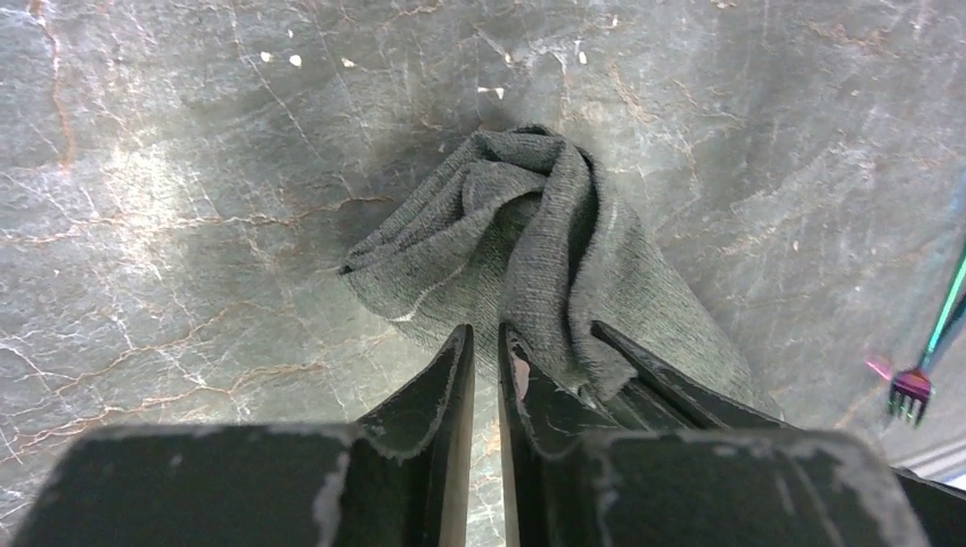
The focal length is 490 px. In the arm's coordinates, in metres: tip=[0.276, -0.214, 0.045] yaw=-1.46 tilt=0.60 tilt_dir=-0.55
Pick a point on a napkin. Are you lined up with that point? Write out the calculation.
Napkin: pixel (513, 250)
Where the gripper would land if it went straight down: (446, 288)
Error right in the picture ≈ 0.012 m
Error up in the picture ≈ 0.025 m
Picture right, in the arm's axes = (cos(yaw), sin(yaw)) = (cos(-1.46), sin(-1.46)) = (0.111, -0.994)
Picture up, in the arm's axes = (-sin(yaw), cos(yaw)) = (0.994, 0.111)
Move = error right · picture right + error up · picture up = 0.012 · (0.111, -0.994) + 0.025 · (0.994, 0.111) = (0.026, -0.009) m
New position = tip + move = (0.276, -0.214) + (0.026, -0.009) = (0.302, -0.223) m
Length of the move = √(0.026² + (-0.009)²) = 0.028 m
Lined up (within 0.02 m)? 0.028 ≥ 0.02, so no
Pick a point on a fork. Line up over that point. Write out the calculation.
Fork: pixel (911, 393)
Where the gripper would land if it went straight down: (446, 288)
Error right in the picture ≈ 0.353 m
Error up in the picture ≈ -0.150 m
Picture right, in the arm's axes = (cos(yaw), sin(yaw)) = (cos(-1.46), sin(-1.46)) = (0.111, -0.994)
Picture up, in the arm's axes = (-sin(yaw), cos(yaw)) = (0.994, 0.111)
Move = error right · picture right + error up · picture up = 0.353 · (0.111, -0.994) + (-0.150) · (0.994, 0.111) = (-0.110, -0.368) m
New position = tip + move = (0.276, -0.214) + (-0.110, -0.368) = (0.166, -0.582) m
Length of the move = √((-0.110)² + (-0.368)²) = 0.384 m
Lined up to begin with (within 0.02 m)? 0.384 ≥ 0.02, so no
